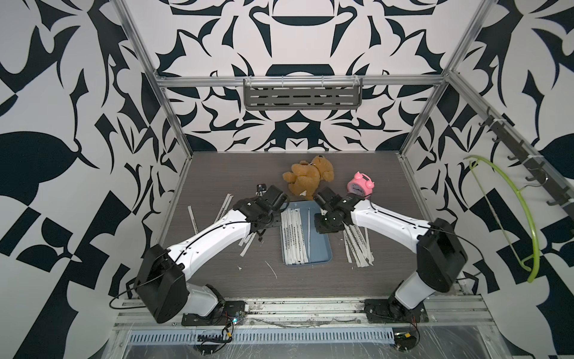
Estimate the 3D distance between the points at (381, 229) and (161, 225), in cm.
93.0
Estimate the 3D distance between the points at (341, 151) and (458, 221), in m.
0.618
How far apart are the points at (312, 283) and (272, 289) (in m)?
0.145
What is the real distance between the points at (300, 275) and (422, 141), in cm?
87.3
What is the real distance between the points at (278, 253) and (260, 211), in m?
0.379
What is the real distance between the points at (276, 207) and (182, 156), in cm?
82.9
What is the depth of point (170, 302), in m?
0.423
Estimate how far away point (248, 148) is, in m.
1.259
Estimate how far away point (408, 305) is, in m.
0.628
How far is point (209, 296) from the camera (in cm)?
61.8
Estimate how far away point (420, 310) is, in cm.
75.6
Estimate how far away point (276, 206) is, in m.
0.651
